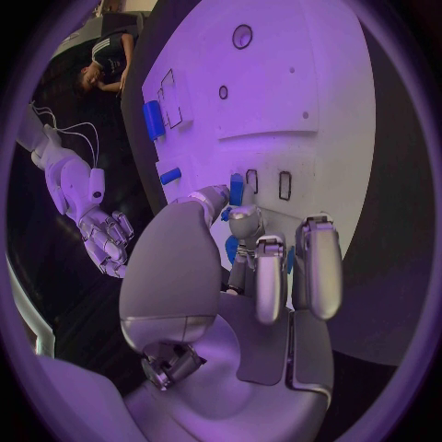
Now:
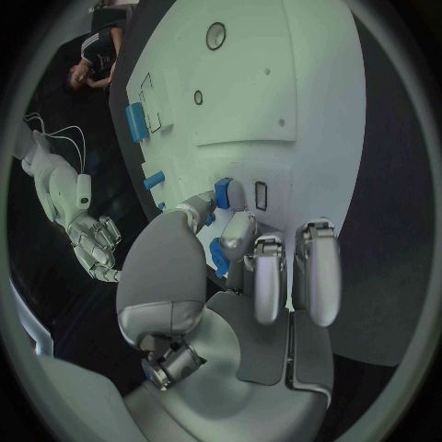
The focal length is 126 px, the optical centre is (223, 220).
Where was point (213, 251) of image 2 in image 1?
[228, 249]
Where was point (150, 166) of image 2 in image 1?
[165, 164]
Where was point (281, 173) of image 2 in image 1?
[305, 162]
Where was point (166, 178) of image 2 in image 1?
[182, 174]
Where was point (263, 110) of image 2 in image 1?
[288, 104]
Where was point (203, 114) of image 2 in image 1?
[227, 108]
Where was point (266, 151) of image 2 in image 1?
[290, 142]
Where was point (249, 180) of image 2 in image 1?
[273, 171]
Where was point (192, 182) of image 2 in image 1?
[211, 177]
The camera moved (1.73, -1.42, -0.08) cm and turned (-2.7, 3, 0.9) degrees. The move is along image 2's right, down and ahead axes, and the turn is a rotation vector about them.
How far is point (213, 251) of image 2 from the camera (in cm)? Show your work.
In image 1: (228, 249)
Lens distortion: too large to triangulate
Depth by eye ≈ 20.6 cm
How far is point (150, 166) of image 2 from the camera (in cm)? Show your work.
In image 1: (165, 164)
Lens distortion: too large to triangulate
Depth by eye ≈ 23.5 cm
